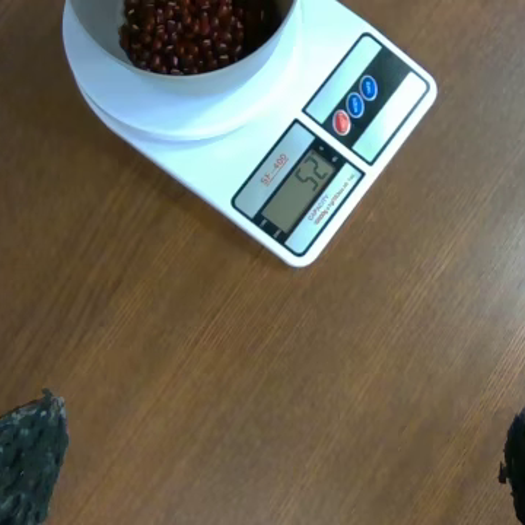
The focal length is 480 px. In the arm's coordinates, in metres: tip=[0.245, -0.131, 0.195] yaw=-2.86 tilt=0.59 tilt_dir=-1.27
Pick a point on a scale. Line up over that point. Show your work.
Scale: at (279, 136)
Going straight down, the gripper lands at: (297, 359)
Offset right in the picture ≈ -0.012 m
Offset up in the picture ≈ 0.137 m
Picture right, in the arm's axes = (cos(yaw), sin(yaw)) = (cos(-2.86), sin(-2.86)) = (-0.961, -0.278)
Picture up, in the arm's axes = (-sin(yaw), cos(yaw)) = (0.278, -0.961)
Move = offset right × picture right + offset up × picture up = -0.012 × (-0.961, -0.278) + 0.137 × (0.278, -0.961) = (0.050, -0.128) m
Target = tip + move = (0.245, -0.131) + (0.050, -0.128) = (0.295, -0.259) m
Length of the move = √(0.050² + (-0.128)²) = 0.137 m
Lined up already (within 0.02 m)? 0.137 ≥ 0.02, so no
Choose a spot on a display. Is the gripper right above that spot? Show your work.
Display: at (311, 175)
Going straight down, the gripper lands at: (297, 359)
Offset right in the picture ≈ 0.008 m
Offset up in the picture ≈ 0.113 m
Picture right, in the arm's axes = (cos(yaw), sin(yaw)) = (cos(-2.86), sin(-2.86)) = (-0.961, -0.278)
Picture up, in the arm's axes = (-sin(yaw), cos(yaw)) = (0.278, -0.961)
Move = offset right × picture right + offset up × picture up = 0.008 × (-0.961, -0.278) + 0.113 × (0.278, -0.961) = (0.024, -0.111) m
Target = tip + move = (0.245, -0.131) + (0.024, -0.111) = (0.269, -0.242) m
Length of the move = √(0.024² + (-0.111)²) = 0.114 m
Lined up (within 0.02 m)? 0.114 ≥ 0.02, so no
